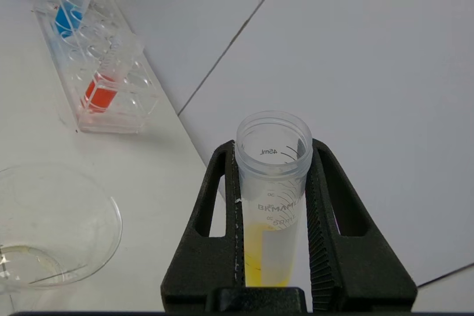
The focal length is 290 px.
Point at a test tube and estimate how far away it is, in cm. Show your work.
Location: (127, 47)
Opposite edges: (88, 107), (133, 33)
Size in the image = sqrt((133 - 88)**2 + (107 - 33)**2) = 87 px
True size ~ 10.1 cm
Distance from the camera = focal length * true size / size in the image = 290 * 10.1 / 87 = 33.7 cm
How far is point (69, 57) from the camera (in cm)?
40.4
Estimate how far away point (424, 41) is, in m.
0.29
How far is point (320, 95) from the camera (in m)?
0.35
